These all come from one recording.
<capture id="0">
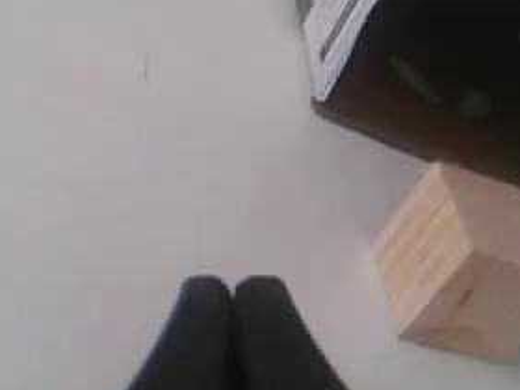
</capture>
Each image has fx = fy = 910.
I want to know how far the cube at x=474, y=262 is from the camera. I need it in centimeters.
39.7 centimetres
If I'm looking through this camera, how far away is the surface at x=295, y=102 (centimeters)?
52.5 centimetres
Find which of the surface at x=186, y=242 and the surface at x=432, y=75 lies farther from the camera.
the surface at x=432, y=75
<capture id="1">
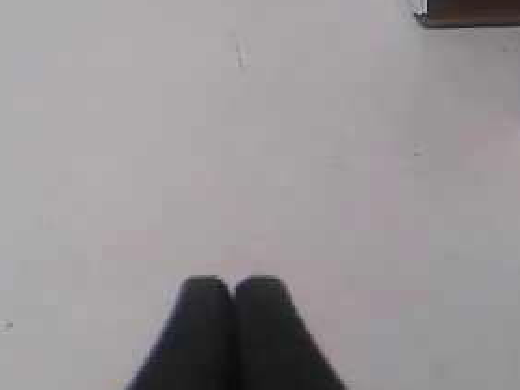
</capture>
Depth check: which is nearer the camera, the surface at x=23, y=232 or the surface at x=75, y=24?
the surface at x=23, y=232
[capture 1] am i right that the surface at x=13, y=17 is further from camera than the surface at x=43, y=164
yep
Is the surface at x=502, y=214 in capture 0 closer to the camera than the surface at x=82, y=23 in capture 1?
yep
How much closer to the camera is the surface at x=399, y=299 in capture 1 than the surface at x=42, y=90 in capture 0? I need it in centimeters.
7.9 centimetres
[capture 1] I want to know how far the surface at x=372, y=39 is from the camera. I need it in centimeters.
49.1 centimetres
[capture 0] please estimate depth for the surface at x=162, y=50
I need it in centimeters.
49.7 centimetres
